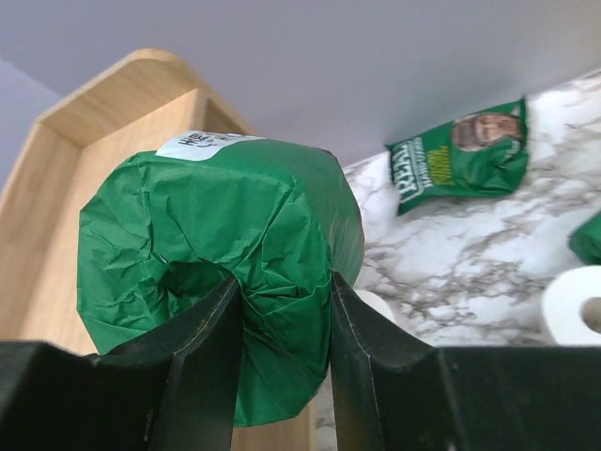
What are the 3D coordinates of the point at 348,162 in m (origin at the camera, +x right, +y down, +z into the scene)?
(0.097, -0.144, 0.782)

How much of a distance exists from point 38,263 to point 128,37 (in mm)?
342

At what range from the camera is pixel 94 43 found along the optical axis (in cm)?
51.7

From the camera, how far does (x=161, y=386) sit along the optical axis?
5.3cm

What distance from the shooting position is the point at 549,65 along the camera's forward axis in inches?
23.33

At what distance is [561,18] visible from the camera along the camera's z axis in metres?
0.526

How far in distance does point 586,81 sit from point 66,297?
79.4cm

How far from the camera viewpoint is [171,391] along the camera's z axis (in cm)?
5.7

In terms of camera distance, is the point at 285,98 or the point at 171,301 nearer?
the point at 171,301

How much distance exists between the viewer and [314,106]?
2.127 ft

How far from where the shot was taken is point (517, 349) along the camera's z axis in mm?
33

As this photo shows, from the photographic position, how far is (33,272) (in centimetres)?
35.6

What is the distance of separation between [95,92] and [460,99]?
570 millimetres

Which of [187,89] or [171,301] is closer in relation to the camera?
[171,301]

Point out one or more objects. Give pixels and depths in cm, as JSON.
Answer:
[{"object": "green-wrapped roll", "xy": [225, 225], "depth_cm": 12.9}]

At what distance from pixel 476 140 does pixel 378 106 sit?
0.175m

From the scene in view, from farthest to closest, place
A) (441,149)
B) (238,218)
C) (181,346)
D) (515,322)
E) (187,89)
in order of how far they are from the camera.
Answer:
(441,149) > (515,322) > (187,89) > (238,218) > (181,346)

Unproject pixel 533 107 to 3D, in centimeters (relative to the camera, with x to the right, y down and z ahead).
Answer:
(39.9, -21.1, 62.9)
